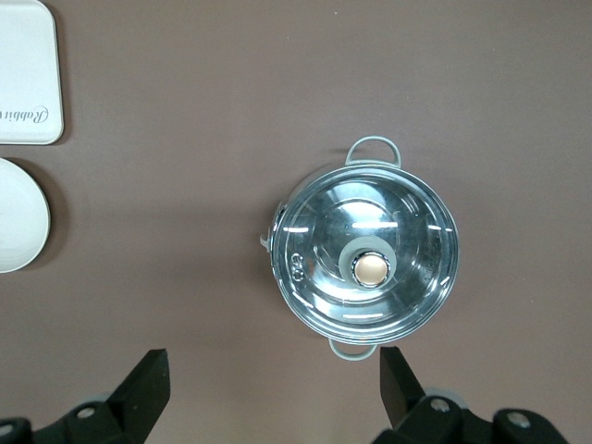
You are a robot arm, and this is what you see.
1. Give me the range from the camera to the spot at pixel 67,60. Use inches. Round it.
Its depth is about 23 inches.
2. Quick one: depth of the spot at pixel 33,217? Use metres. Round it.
Depth: 0.62 metres.
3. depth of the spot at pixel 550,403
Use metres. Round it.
0.63 metres, roughly.
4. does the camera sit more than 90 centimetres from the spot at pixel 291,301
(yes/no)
no
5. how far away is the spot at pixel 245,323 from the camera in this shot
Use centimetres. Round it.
Estimated at 63 centimetres.
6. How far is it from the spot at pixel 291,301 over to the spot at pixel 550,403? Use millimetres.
I'd say 520 millimetres.
